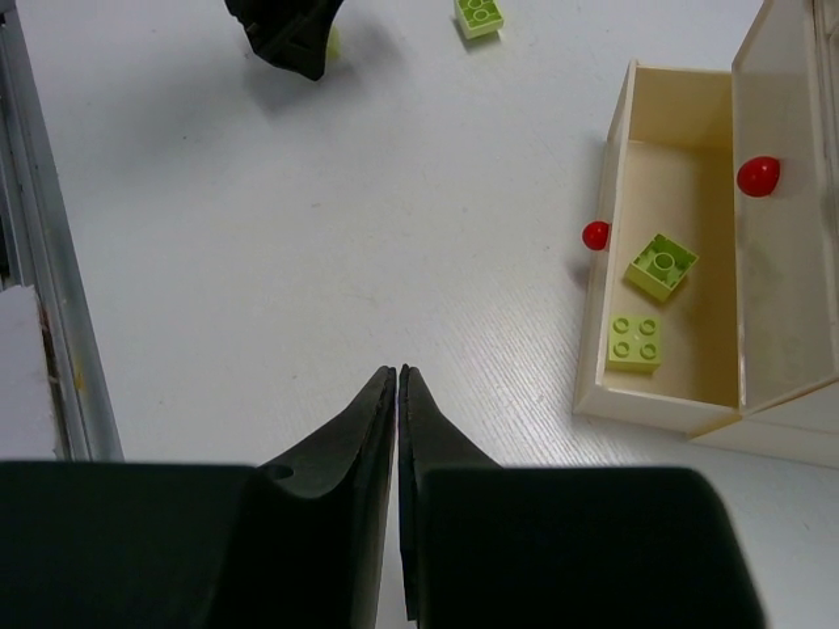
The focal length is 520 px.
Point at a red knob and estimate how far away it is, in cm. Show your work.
Position in the image: (758, 176)
Opposite edges: (758, 157), (758, 197)
Size in pixels = 197 - 157 = 40 px
Physical size: about 1.9 cm
Distance from the camera = focal length * physical size / size in pixels = 520 * 1.9 / 40 = 24.7 cm
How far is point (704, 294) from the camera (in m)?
0.345
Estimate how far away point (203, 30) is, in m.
0.520
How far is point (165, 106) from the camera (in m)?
0.487
